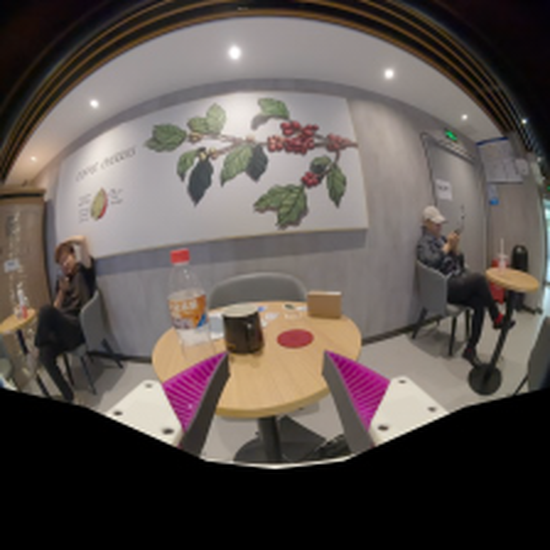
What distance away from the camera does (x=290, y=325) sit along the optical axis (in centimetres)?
60.0

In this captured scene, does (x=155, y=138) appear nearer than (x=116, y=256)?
Yes

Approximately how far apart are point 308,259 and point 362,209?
1.897 feet

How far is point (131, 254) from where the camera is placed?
1.452 metres

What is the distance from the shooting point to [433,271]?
1292 mm

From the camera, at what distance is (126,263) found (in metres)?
1.459

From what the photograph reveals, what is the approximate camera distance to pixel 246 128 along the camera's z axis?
132.4 cm

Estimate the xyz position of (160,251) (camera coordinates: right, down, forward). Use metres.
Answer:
(-0.875, -0.170, 1.478)

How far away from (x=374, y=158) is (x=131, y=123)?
216.6 centimetres

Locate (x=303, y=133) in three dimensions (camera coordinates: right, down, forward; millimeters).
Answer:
(214, -1062, 1370)

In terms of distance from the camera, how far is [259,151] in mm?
1367

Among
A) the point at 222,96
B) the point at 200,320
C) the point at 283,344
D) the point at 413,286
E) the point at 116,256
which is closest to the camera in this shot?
the point at 200,320

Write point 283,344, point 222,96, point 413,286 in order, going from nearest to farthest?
point 283,344, point 222,96, point 413,286

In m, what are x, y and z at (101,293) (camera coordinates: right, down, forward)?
(-1.583, 0.179, 1.470)

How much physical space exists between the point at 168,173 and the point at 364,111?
1775mm

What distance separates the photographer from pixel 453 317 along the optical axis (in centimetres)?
125.4

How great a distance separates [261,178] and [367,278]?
114.1 centimetres

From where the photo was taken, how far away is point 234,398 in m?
0.311

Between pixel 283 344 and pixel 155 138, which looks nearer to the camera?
pixel 283 344

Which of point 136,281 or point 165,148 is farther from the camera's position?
point 136,281

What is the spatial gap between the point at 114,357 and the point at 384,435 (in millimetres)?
2133

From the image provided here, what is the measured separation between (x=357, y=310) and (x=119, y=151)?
8.185ft

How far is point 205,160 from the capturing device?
4.393ft
